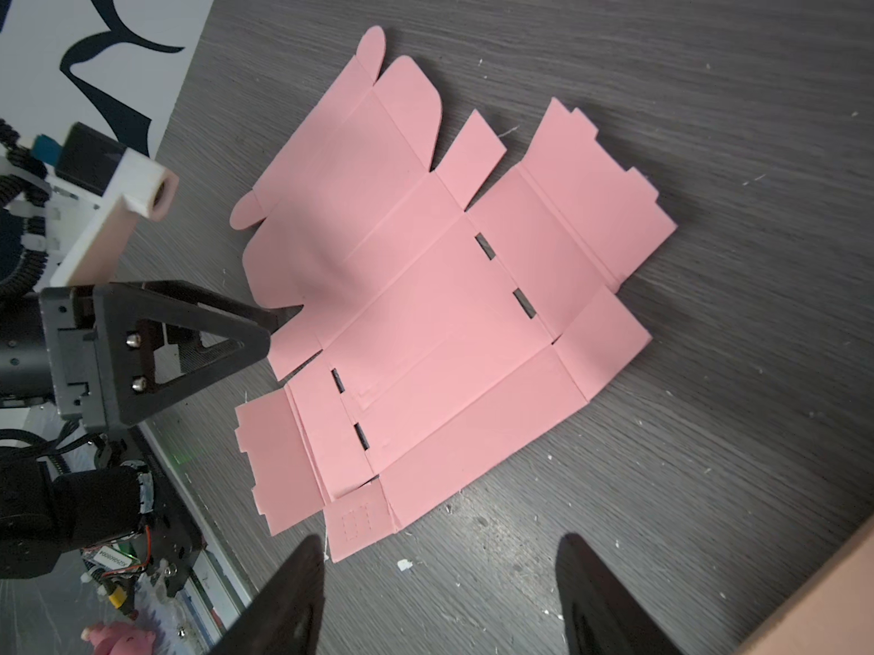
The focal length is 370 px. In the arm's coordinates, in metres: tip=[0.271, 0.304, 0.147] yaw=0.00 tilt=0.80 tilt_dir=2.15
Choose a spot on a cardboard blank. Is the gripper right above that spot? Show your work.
Cardboard blank: at (464, 319)
Where the gripper would land: (555, 472)
Offset right in the picture: about -0.052 m
Offset up in the picture: about 0.087 m
Picture right, in the arm's axes = (cos(yaw), sin(yaw)) = (cos(0.00), sin(0.00)) = (1.000, 0.000)
Picture up, in the arm's axes = (-sin(yaw), cos(yaw)) = (0.000, 1.000)
Move = offset right * picture right + offset up * picture up = -0.052 * (1.000, 0.000) + 0.087 * (0.000, 1.000) = (-0.052, 0.087) m
Target = tip + move = (0.271, 0.304) + (-0.052, 0.087) = (0.219, 0.391) m
Distance to move = sqrt((-0.052)^2 + 0.087^2) = 0.101 m
Lined up (within 0.02 m)? 0.101 >= 0.02, so no
